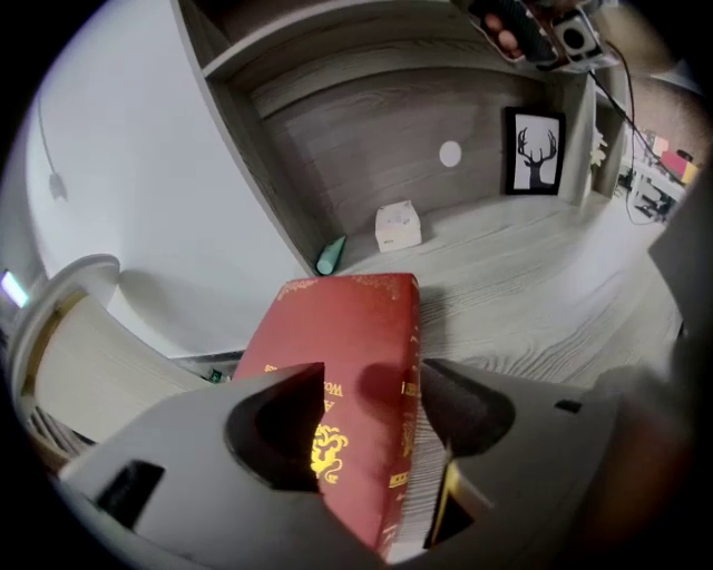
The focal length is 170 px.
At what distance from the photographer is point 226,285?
16.52 inches

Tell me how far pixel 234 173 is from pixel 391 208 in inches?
12.47

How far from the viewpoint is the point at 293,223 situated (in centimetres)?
23.6

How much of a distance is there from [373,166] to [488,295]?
272mm

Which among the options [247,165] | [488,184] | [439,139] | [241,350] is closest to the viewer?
[247,165]

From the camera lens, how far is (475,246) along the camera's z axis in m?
0.221

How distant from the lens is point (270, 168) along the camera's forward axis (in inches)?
7.76

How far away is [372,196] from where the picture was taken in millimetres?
303

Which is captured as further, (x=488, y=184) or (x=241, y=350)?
(x=241, y=350)

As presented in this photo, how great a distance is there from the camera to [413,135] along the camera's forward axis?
228mm

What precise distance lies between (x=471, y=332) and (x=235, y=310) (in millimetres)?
650

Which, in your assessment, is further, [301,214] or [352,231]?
[352,231]

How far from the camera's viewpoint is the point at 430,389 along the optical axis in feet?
0.315

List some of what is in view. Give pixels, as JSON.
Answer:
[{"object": "red gold-crested hardcover book", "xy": [345, 324]}]

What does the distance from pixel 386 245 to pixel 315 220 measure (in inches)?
6.08

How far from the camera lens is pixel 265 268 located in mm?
398

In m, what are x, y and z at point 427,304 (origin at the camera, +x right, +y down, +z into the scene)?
(0.074, 0.027, 0.190)

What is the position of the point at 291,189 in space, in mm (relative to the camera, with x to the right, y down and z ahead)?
(-126, -159, 256)
